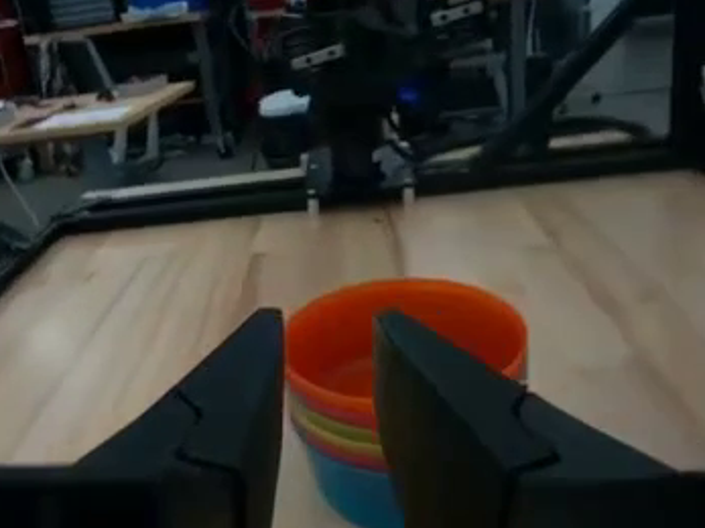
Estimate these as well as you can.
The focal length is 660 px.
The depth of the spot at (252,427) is 69 millimetres.
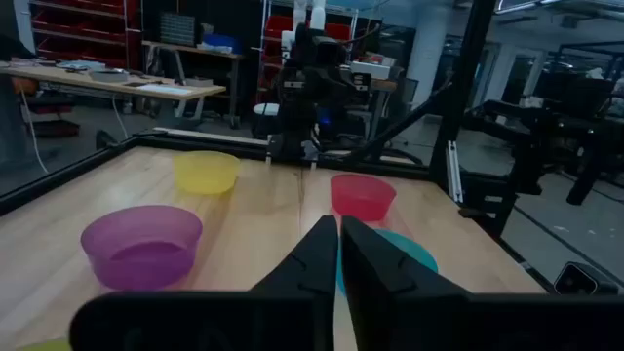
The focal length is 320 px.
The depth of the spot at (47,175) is 502 millimetres.
